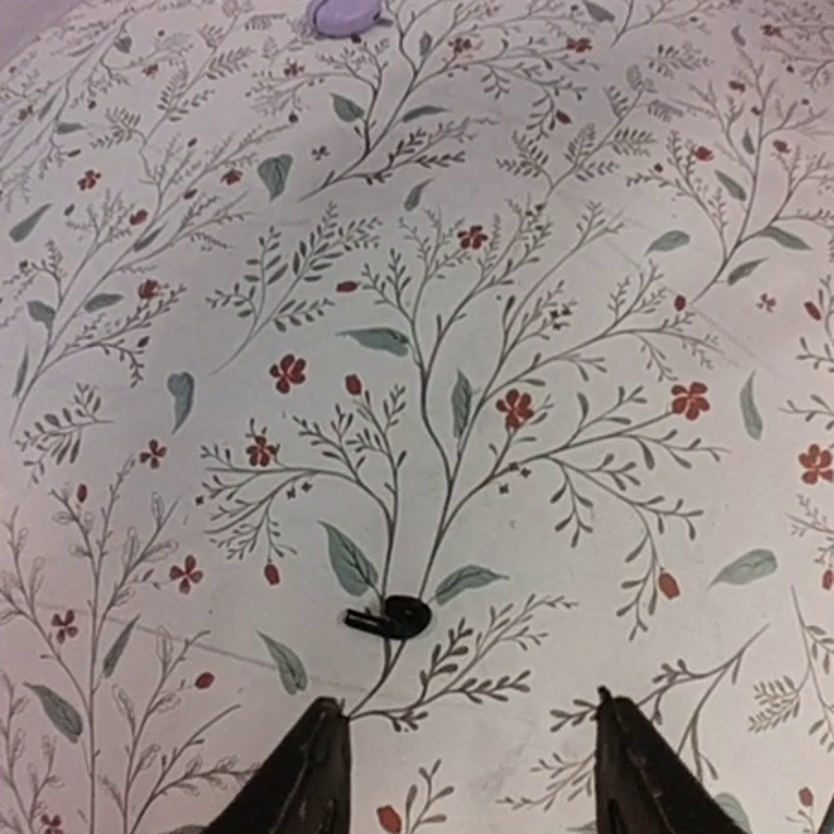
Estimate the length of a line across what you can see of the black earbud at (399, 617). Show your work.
Real size ≈ 3.0 cm
Endpoints: (345, 617), (430, 617)
Apparent size = 430 - 345 = 85 px
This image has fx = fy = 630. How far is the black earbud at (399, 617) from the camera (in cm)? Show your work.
Depth = focal length × real size / apparent size = 630 × 3.0 / 85 = 22.2 cm
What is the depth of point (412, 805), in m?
0.189
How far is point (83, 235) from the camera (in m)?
0.293
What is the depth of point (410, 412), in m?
0.250
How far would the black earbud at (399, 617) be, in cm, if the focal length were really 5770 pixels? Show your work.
Depth = focal length × real size / apparent size = 5770 × 3.0 / 85 = 203.6 cm
